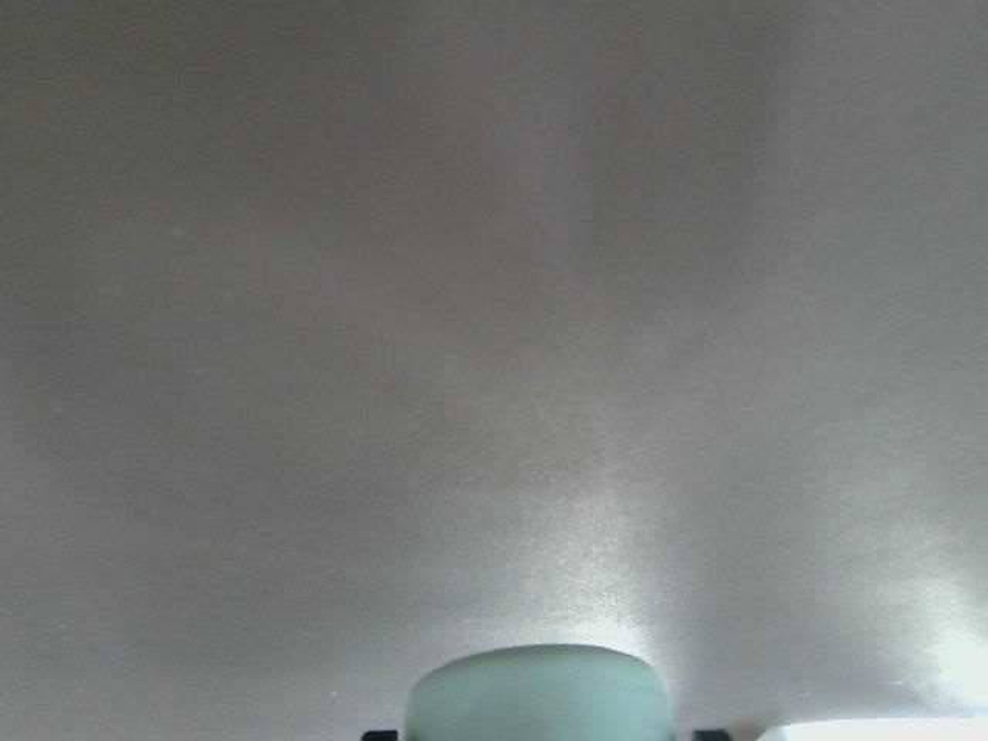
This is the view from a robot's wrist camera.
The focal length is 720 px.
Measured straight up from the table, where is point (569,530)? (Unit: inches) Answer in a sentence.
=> Its height is 0.0 inches.
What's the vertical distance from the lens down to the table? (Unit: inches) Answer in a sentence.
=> The camera is at 2.4 inches.
